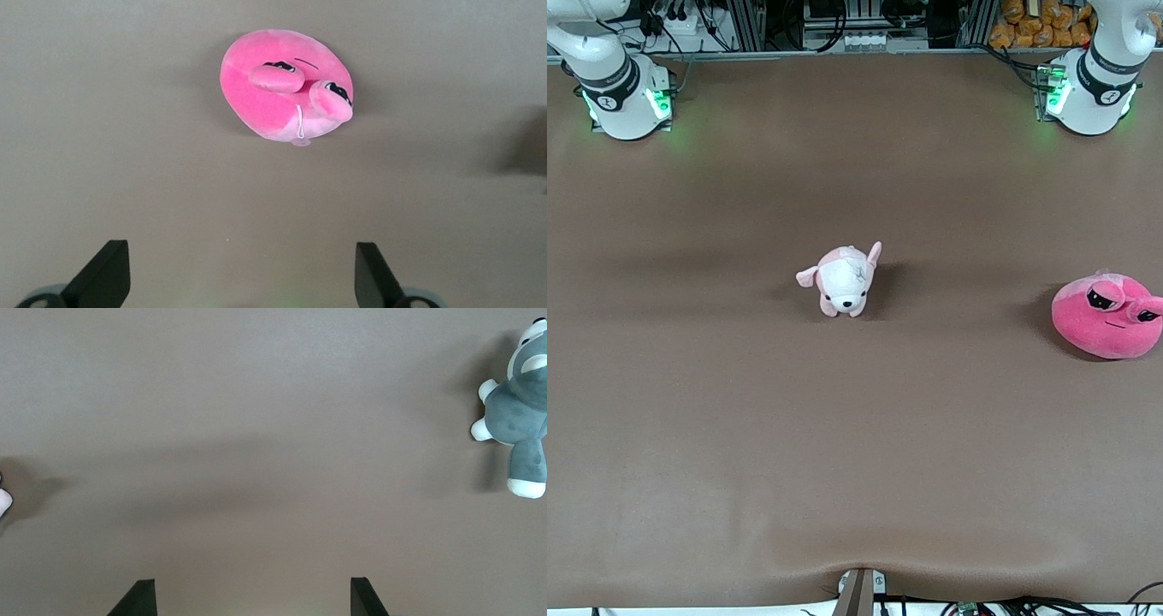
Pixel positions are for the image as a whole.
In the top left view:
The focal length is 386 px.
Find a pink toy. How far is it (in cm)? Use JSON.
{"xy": [280, 82], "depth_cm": 41.8}
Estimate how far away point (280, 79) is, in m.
0.418
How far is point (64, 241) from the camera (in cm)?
67.4
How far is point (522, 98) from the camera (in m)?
0.607
